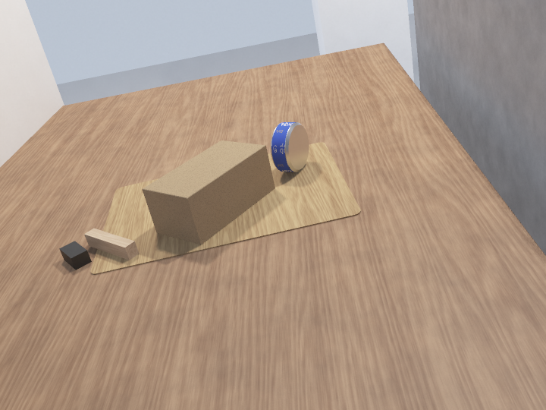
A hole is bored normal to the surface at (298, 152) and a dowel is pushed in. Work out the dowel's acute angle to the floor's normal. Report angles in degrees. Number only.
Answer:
90
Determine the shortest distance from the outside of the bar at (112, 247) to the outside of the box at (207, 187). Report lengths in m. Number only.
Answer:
0.053
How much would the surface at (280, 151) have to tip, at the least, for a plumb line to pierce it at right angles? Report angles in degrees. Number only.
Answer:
75
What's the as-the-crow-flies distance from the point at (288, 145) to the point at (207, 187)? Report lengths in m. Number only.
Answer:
0.184
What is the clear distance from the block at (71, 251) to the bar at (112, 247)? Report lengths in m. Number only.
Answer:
0.017
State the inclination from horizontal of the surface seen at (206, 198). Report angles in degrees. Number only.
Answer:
90
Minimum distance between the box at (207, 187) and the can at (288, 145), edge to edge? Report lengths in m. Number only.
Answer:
0.027
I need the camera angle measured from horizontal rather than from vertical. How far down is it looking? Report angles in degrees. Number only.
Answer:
27
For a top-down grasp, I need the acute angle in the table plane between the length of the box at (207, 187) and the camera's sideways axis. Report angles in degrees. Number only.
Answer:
53
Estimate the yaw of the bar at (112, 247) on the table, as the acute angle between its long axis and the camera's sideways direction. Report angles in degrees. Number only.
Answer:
39
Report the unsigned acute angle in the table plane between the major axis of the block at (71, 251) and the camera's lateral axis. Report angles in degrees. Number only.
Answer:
50
